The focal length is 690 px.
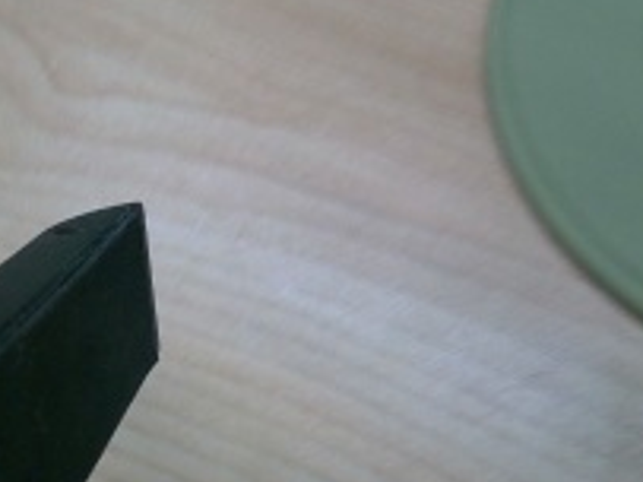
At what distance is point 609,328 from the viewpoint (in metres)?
0.14

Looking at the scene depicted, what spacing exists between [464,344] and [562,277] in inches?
1.01

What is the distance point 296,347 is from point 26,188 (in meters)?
0.08

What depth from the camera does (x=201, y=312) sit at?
15.6cm

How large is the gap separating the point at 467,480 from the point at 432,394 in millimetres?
17

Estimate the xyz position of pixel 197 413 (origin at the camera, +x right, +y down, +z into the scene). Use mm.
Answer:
(-25, 35, 148)

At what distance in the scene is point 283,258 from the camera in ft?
0.52

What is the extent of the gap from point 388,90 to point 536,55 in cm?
3.7

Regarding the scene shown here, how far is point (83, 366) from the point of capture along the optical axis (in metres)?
0.08

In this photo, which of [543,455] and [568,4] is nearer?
[543,455]

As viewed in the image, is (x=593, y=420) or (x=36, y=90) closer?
(x=593, y=420)

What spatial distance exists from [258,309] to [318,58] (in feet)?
0.22

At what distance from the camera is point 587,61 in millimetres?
156

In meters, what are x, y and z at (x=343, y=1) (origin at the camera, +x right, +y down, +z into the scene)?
(0.006, -0.065, 0.182)

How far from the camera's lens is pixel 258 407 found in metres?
0.15

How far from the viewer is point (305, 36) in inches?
7.08

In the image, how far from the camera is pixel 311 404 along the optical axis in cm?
14.4

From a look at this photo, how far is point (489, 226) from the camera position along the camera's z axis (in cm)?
15.1

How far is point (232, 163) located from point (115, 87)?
0.137ft

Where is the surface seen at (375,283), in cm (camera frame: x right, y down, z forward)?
(1.2, 0.9, 15.1)

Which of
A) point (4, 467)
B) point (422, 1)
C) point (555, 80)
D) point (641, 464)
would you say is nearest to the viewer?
point (4, 467)

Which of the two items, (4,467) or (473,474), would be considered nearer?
(4,467)

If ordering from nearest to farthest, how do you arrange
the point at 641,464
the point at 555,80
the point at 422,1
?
1. the point at 641,464
2. the point at 555,80
3. the point at 422,1
